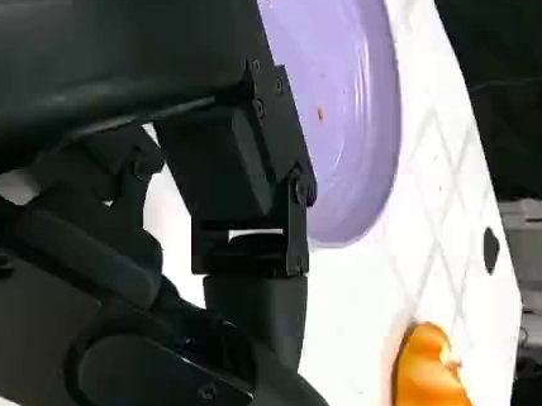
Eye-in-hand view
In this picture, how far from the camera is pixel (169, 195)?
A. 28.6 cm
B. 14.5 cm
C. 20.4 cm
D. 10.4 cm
C
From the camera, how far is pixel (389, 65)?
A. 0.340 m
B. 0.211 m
A
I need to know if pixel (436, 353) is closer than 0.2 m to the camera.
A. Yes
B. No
B
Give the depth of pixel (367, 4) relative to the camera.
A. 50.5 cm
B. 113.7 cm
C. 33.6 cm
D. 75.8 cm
C
